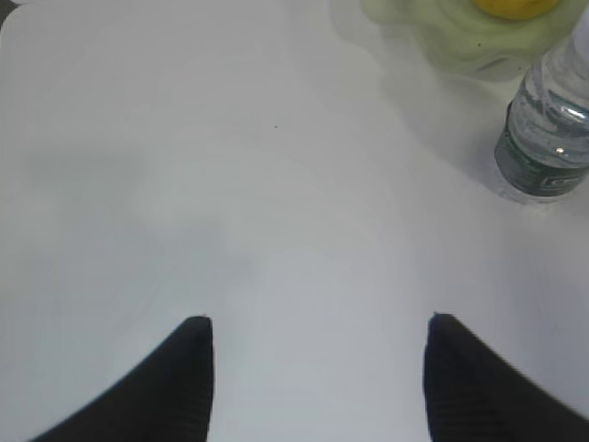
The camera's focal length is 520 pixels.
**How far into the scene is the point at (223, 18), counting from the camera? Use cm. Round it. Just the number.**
47

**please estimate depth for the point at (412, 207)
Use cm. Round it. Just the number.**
38

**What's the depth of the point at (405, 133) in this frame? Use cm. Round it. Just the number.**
40

